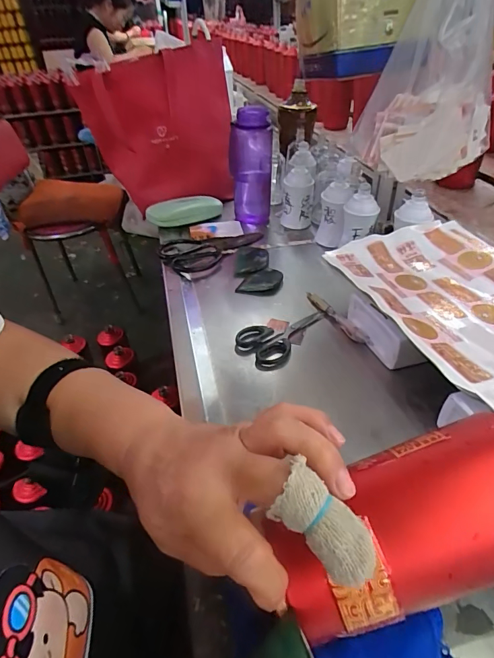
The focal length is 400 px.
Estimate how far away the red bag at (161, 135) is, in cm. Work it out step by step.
Edge pixels: (176, 47), (224, 200)
Real span ~ 32.1 cm
Apparent span = sqrt((224 - 176)**2 + (200 - 47)**2) = 160 px
Distance from the camera = focal length * real span / apparent span = 400 * 32.1 / 160 = 80.2 cm
